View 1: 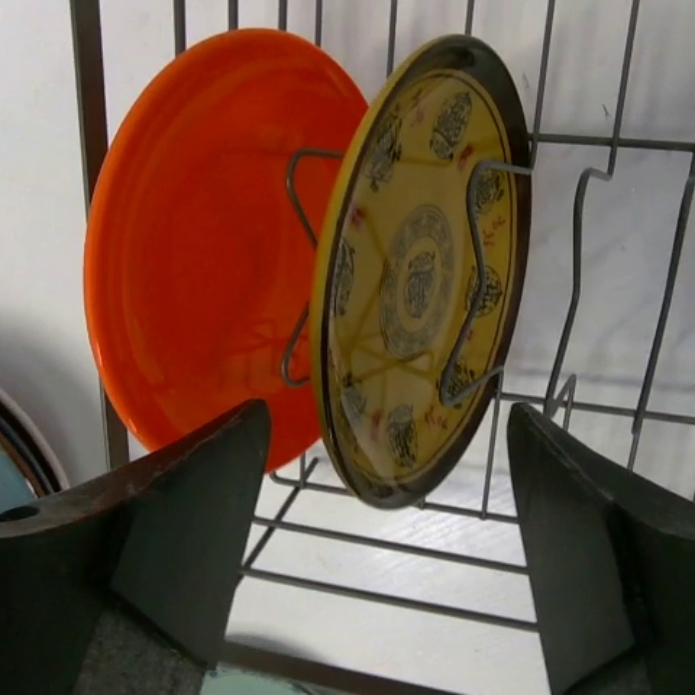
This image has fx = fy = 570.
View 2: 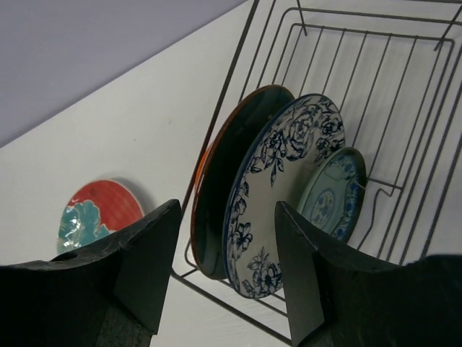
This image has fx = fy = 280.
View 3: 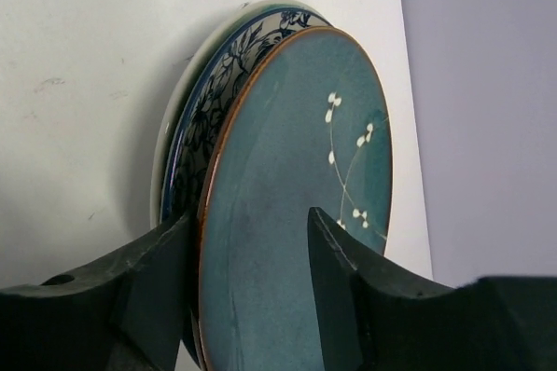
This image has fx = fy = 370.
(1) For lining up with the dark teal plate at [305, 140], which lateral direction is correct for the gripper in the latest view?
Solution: right
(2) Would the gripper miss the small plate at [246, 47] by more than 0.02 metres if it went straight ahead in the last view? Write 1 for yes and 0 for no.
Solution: 1
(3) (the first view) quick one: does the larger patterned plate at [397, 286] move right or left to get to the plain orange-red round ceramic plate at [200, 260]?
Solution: left
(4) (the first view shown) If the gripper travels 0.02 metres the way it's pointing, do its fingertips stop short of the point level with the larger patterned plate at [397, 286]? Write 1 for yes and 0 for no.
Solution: 1
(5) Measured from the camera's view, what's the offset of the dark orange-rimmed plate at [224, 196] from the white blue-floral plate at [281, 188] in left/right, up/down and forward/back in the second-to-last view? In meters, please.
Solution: left by 0.06 / down by 0.00 / back by 0.05
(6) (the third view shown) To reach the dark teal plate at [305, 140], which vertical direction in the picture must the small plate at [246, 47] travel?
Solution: down
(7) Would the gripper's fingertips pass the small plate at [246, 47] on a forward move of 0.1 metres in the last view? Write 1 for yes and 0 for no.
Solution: 1
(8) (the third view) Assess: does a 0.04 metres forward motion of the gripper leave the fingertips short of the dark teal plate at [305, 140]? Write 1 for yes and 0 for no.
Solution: 1
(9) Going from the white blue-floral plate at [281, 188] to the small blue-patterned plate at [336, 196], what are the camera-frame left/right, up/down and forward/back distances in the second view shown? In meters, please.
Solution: right by 0.07 / down by 0.01 / forward by 0.05
